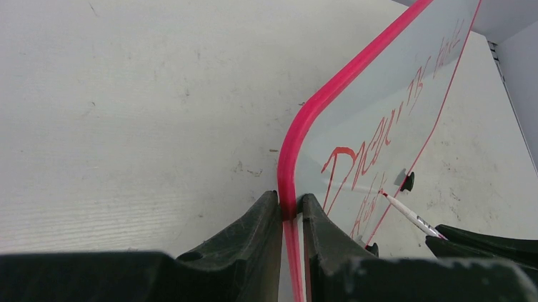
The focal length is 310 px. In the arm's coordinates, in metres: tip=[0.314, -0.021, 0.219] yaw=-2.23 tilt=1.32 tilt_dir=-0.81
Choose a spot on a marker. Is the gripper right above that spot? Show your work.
Marker: pixel (428, 229)
Spot straight below the gripper: (195, 246)
Gap right in the picture ≈ 0.210 m
Gap up in the picture ≈ 0.020 m
Picture right, in the arm's axes = (cos(yaw), sin(yaw)) = (cos(-2.23), sin(-2.23)) = (-0.612, -0.790)
Picture up, in the arm's axes = (-sin(yaw), cos(yaw)) = (0.790, -0.612)
Move = gap right * picture right + gap up * picture up = 0.210 * (-0.612, -0.790) + 0.020 * (0.790, -0.612) = (-0.113, -0.178) m
Goal = tip + move = (0.314, -0.021) + (-0.113, -0.178) = (0.201, -0.199) m
Length of the move = sqrt((-0.113)^2 + (-0.178)^2) = 0.211 m
Lined up (within 0.02 m)? 0.211 >= 0.02, so no
